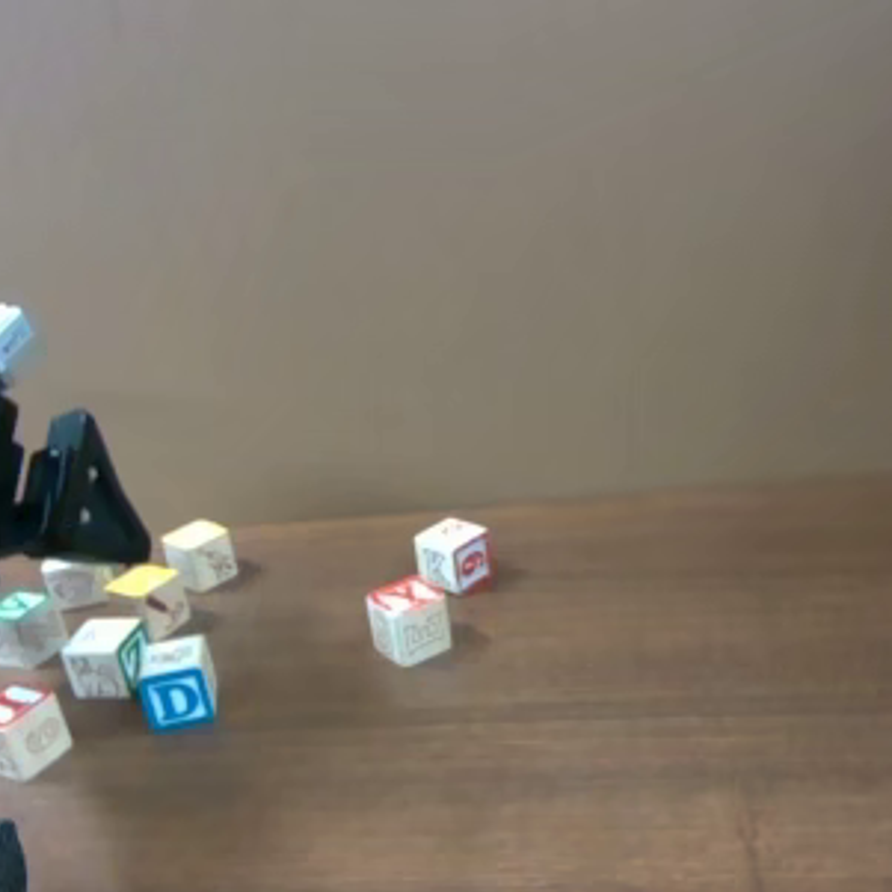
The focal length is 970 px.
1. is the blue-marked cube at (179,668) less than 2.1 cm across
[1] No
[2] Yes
1
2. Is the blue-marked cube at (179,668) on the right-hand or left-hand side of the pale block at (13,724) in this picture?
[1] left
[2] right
2
